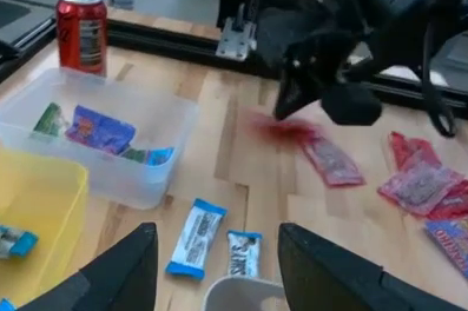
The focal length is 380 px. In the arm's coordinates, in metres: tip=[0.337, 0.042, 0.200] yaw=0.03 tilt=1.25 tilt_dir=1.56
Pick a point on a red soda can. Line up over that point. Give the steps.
Red soda can: at (80, 7)
Where the gripper would land: below the picture
Error right in the picture ≈ -0.134 m
Error up in the picture ≈ 0.424 m
Picture right, in the arm's axes = (cos(yaw), sin(yaw)) = (cos(0.03), sin(0.03)) = (1.000, 0.030)
Picture up, in the arm's axes = (-sin(yaw), cos(yaw)) = (-0.030, 1.000)
Move = error right × picture right + error up × picture up = -0.134 × (1.000, 0.030) + 0.424 × (-0.030, 1.000) = (-0.147, 0.420) m
Target = tip + move = (0.337, 0.042) + (-0.147, 0.420) = (0.190, 0.462) m
Length of the move = √((-0.147)² + 0.420²) = 0.445 m
Already lined up (within 0.02 m)? 0.445 ≥ 0.02, so no
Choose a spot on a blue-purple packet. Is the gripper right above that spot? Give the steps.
Blue-purple packet: at (462, 237)
Where the gripper would land: below the picture
Error right in the picture ≈ 0.307 m
Error up in the picture ≈ 0.197 m
Picture right, in the arm's axes = (cos(yaw), sin(yaw)) = (cos(0.03), sin(0.03)) = (1.000, 0.030)
Picture up, in the arm's axes = (-sin(yaw), cos(yaw)) = (-0.030, 1.000)
Move = error right × picture right + error up × picture up = 0.307 × (1.000, 0.030) + 0.197 × (-0.030, 1.000) = (0.301, 0.206) m
Target = tip + move = (0.337, 0.042) + (0.301, 0.206) = (0.638, 0.248) m
Length of the move = √(0.301² + 0.206²) = 0.365 m
Lined up (within 0.02 m)? 0.365 ≥ 0.02, so no
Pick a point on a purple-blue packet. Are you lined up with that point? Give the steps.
Purple-blue packet: at (96, 131)
Where the gripper would land: below the picture
Error right in the picture ≈ -0.092 m
Error up in the picture ≈ 0.294 m
Picture right, in the arm's axes = (cos(yaw), sin(yaw)) = (cos(0.03), sin(0.03)) = (1.000, 0.030)
Picture up, in the arm's axes = (-sin(yaw), cos(yaw)) = (-0.030, 1.000)
Move = error right × picture right + error up × picture up = -0.092 × (1.000, 0.030) + 0.294 × (-0.030, 1.000) = (-0.101, 0.291) m
Target = tip + move = (0.337, 0.042) + (-0.101, 0.291) = (0.236, 0.333) m
Length of the move = √((-0.101)² + 0.291²) = 0.308 m
Lined up (within 0.02 m)? 0.308 ≥ 0.02, so no
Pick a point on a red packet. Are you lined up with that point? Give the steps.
Red packet: at (419, 186)
Where the gripper would land: below the picture
Error right in the picture ≈ 0.299 m
Error up in the picture ≈ 0.278 m
Picture right, in the arm's axes = (cos(yaw), sin(yaw)) = (cos(0.03), sin(0.03)) = (1.000, 0.030)
Picture up, in the arm's axes = (-sin(yaw), cos(yaw)) = (-0.030, 1.000)
Move = error right × picture right + error up × picture up = 0.299 × (1.000, 0.030) + 0.278 × (-0.030, 1.000) = (0.291, 0.287) m
Target = tip + move = (0.337, 0.042) + (0.291, 0.287) = (0.628, 0.329) m
Length of the move = √(0.291² + 0.287²) = 0.409 m
Lined up (within 0.02 m)? 0.409 ≥ 0.02, so no
